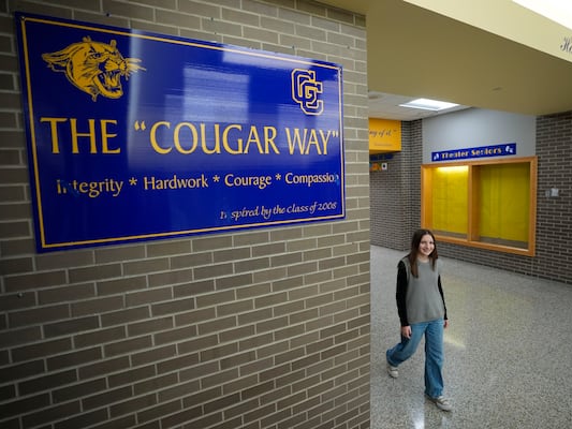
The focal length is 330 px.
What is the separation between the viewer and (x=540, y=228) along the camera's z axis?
6456mm

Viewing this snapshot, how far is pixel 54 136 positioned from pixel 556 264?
26.3 feet

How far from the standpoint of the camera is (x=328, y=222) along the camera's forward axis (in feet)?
7.48

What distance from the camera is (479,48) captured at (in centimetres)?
306

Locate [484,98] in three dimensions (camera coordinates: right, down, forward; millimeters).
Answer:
(3161, -1852, 5109)

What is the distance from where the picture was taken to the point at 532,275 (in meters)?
6.58

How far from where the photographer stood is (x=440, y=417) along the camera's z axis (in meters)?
2.75

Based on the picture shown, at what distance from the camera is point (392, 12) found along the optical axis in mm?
2369

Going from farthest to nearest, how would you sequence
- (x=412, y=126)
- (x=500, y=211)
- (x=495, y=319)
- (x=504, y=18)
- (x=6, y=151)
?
(x=412, y=126) > (x=500, y=211) > (x=495, y=319) > (x=504, y=18) > (x=6, y=151)

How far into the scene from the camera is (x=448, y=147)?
26.3 ft

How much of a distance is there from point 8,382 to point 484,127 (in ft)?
27.8

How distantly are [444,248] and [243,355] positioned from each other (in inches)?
303

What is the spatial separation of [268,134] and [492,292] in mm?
5634

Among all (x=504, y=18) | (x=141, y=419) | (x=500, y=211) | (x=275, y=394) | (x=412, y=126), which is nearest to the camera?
(x=141, y=419)

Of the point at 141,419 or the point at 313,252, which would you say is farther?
the point at 313,252

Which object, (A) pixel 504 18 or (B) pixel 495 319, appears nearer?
(A) pixel 504 18

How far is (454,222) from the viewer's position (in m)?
8.43

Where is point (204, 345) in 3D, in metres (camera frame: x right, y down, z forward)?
(-0.47, 0.76, 1.91)

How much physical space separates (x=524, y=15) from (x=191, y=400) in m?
4.05

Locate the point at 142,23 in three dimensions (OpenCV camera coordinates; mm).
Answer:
(-729, -973, 1687)

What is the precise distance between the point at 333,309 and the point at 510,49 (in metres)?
2.98

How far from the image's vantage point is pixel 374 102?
6688 millimetres

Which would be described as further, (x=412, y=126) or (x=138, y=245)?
(x=412, y=126)
